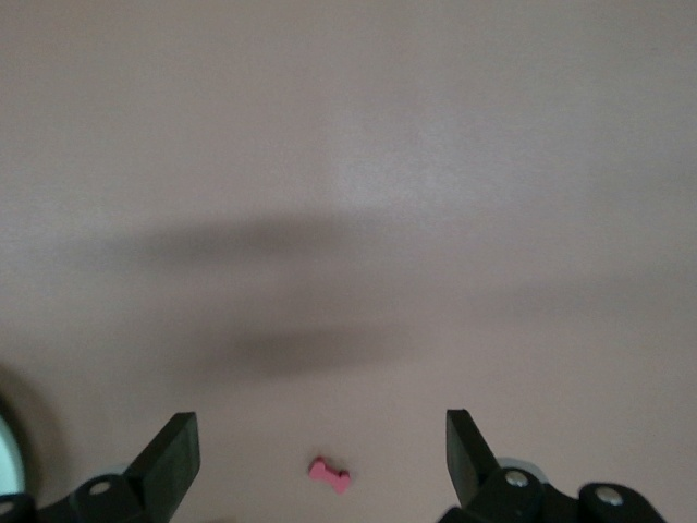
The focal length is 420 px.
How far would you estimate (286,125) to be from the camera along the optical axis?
29.8cm

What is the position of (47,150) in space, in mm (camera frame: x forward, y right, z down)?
(298, -217, -80)

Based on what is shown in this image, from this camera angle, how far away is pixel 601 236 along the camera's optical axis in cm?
31.3

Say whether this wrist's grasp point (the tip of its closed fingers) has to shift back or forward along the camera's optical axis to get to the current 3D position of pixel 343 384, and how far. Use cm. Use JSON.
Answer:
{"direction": "forward", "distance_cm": 16.2}

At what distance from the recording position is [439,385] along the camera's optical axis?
327 millimetres

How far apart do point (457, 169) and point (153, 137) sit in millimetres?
219

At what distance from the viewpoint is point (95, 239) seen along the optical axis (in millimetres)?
307

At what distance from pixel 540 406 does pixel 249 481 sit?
23.9cm

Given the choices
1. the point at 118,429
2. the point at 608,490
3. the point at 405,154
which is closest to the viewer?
the point at 608,490

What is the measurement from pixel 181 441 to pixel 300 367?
192mm

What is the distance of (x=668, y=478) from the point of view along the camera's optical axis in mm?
340

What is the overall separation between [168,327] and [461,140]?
0.842 ft

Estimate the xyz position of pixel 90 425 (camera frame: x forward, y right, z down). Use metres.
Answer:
(0.327, -0.204, 0.127)

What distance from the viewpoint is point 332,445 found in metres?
0.332

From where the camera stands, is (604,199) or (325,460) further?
(325,460)

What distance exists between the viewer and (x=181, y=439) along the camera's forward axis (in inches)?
5.22

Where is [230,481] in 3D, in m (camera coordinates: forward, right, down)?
(0.335, -0.097, 0.174)

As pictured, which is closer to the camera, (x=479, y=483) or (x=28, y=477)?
(x=479, y=483)

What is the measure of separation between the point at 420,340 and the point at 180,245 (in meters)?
0.193

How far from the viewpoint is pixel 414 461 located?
13.20 inches

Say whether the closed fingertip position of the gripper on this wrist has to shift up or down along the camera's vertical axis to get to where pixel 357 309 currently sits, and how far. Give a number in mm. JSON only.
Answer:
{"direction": "up", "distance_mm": 25}

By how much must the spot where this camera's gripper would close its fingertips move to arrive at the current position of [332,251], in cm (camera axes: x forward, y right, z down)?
(14.7, -0.3, -6.9)

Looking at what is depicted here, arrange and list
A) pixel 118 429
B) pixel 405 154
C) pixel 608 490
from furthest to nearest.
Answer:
1. pixel 118 429
2. pixel 405 154
3. pixel 608 490

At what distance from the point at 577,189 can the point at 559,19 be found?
0.119 meters

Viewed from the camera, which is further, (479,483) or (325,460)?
(325,460)

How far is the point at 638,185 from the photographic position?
0.308m

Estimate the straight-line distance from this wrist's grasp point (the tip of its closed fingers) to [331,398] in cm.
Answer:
16.9
